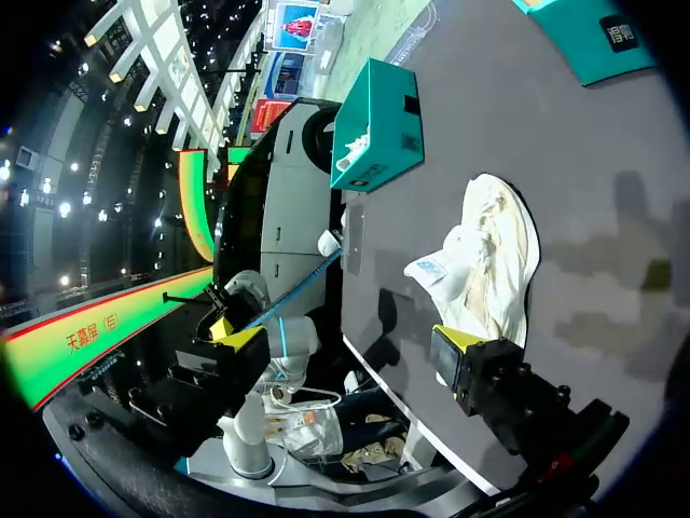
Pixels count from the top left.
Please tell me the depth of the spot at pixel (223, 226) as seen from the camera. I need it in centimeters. 246.7 cm.
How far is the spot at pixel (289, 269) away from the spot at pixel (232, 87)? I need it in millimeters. 7564 mm.
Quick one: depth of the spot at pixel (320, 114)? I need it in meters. 2.743 m.
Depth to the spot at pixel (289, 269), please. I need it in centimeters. 262.9 cm.
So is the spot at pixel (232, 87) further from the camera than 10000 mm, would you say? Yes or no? No.
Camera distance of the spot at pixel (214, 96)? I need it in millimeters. 5582 mm.
